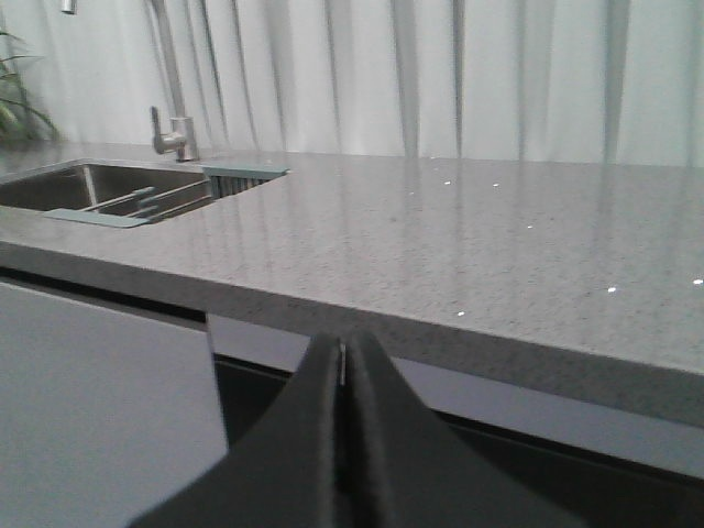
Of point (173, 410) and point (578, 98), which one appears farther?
point (578, 98)

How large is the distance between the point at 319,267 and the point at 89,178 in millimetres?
904

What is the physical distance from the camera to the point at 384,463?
7.1 centimetres

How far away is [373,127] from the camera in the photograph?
1105 mm

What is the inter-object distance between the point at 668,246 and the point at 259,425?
0.622 meters

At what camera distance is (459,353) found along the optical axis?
438mm

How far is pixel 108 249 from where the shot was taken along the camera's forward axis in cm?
66.5

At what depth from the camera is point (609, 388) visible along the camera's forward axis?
1.271 ft

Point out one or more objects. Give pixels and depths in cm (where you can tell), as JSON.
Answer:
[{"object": "faucet", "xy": [174, 130], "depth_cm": 120.6}, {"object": "sink", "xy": [56, 187], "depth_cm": 126.1}, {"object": "drying rack", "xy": [149, 201]}]

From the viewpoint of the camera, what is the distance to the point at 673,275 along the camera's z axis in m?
0.514

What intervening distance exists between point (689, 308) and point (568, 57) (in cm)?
59.2

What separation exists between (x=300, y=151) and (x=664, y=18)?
701 millimetres

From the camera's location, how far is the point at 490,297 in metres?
0.485

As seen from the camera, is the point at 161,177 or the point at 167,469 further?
the point at 161,177

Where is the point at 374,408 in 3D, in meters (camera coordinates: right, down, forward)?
(0.006, 0.027, 0.087)

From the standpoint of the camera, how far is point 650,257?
55.9cm

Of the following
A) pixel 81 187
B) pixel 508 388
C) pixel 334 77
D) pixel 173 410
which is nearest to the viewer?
pixel 508 388

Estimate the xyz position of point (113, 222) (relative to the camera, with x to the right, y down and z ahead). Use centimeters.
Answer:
(-31.5, -2.3, 76.7)
